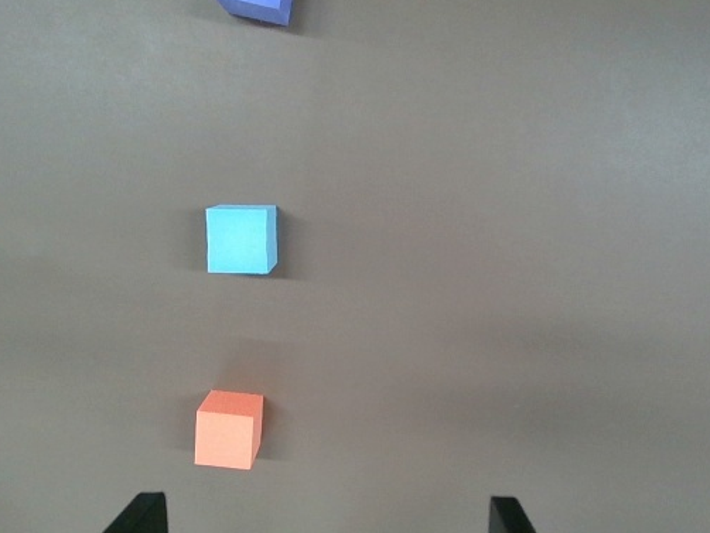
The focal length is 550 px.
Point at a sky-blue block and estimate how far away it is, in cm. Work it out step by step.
Location: (242, 232)
Endpoints: (241, 205), (241, 273)
Apparent size = 273 − 205 = 68 px
Actual size ≈ 6.5 cm
Distance from the camera = focal length × actual size / apparent size = 550 × 6.5 / 68 = 52.6 cm
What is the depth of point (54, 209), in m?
0.57
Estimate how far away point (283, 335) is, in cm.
61.3
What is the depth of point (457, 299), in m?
0.61
